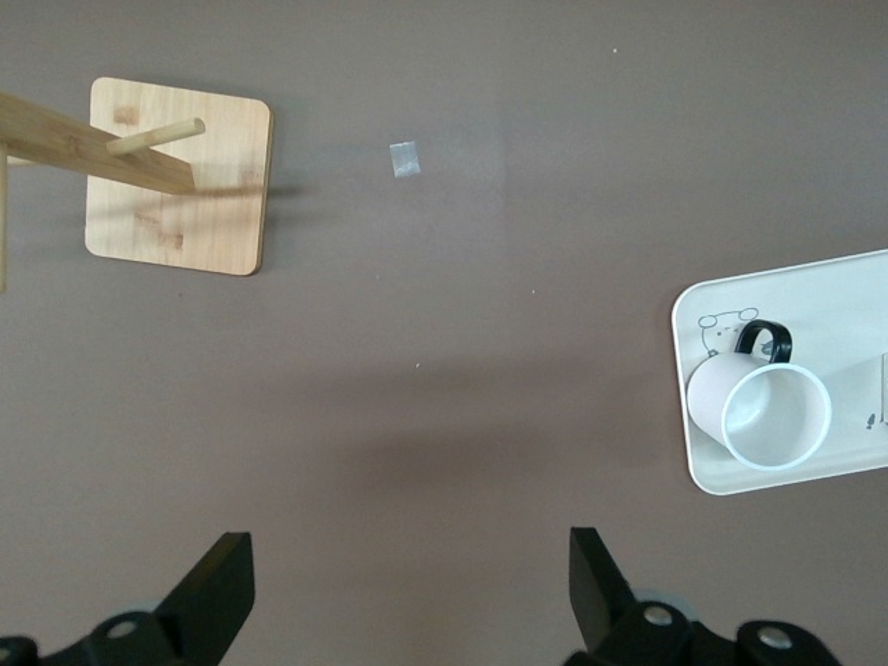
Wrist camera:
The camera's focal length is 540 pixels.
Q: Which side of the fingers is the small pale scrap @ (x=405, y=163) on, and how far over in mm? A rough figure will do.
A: 30 to the left
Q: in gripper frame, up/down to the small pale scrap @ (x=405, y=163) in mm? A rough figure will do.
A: 197 up
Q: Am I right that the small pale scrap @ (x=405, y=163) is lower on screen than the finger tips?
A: no
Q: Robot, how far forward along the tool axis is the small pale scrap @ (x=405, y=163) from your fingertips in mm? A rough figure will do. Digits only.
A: 359
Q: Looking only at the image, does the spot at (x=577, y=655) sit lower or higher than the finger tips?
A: lower
